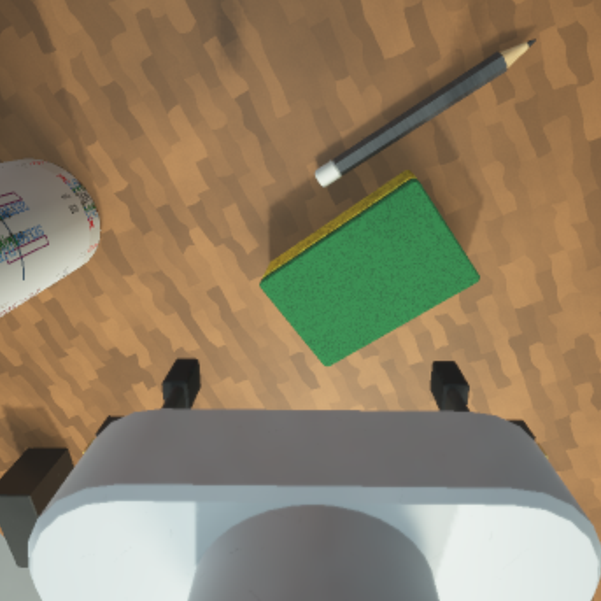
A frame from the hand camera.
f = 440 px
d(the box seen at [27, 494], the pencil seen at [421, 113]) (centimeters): 33
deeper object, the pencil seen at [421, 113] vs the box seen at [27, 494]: box
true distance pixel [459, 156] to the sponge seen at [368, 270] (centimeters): 8
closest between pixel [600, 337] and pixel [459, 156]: pixel [459, 156]
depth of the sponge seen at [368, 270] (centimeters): 22
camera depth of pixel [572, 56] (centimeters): 19
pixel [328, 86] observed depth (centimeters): 21
